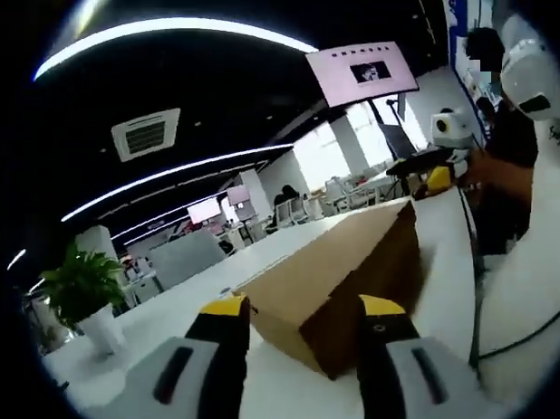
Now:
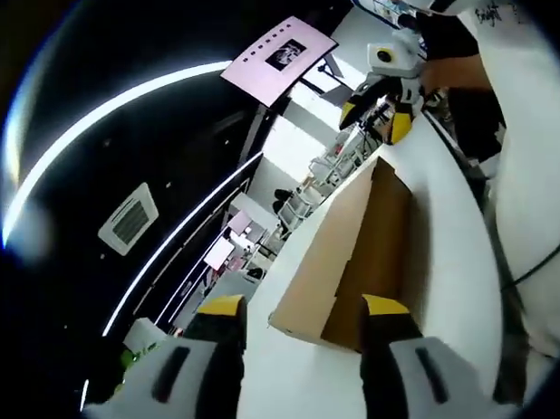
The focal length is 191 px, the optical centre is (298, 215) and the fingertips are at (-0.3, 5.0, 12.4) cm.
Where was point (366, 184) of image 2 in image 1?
[389, 217]
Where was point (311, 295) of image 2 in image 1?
[295, 287]
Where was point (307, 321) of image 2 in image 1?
[289, 308]
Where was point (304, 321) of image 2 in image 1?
[286, 306]
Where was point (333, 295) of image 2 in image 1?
[327, 294]
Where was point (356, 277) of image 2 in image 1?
[352, 289]
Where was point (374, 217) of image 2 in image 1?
[382, 253]
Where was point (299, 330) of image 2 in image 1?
[274, 313]
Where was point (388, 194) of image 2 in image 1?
[400, 240]
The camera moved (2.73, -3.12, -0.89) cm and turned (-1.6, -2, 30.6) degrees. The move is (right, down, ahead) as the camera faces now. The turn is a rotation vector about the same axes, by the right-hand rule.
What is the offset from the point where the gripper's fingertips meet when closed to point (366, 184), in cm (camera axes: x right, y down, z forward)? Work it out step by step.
Same point in image 1: (389, 217)
Lens distortion: too large to triangulate
Depth by eye ≈ 28.1 cm
Right of the camera ≈ 10.5 cm
Down from the camera ≈ -4.8 cm
Offset = (right, down, depth) - fingertips = (10.5, -4.8, 28.1) - (-0.3, 5.0, 12.4) = (10.8, -9.8, 15.7) cm
Would the fingertips close on that exact spot? no
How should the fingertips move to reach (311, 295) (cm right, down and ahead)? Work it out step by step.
Same point in image 1: (295, 287)
Lens distortion: small
Without the rotation = (295, 287) rotated by (1.6, 2, -30.6) degrees = (337, 271)
Shift in x = 337 - 311 = 26 px
Pixels from centre = 337 - 298 = 39 px
Depth = (focal length × move right - pixels from centre × move ahead) / shift = (191 × 2.73 - 39 × (-0.89)) / 26 = (521.43 - (-34.71)) / 26 = 556.14 / 26 = 21.4 cm
Right of the camera ≈ 1.5 cm
Down from the camera ≈ 9.6 cm
Offset = (right, down, depth) - fingertips = (1.5, 9.6, 21.4) - (-0.3, 5.0, 12.4) = (1.8, 4.6, 9.0) cm
Would the fingertips close on that exact spot? no
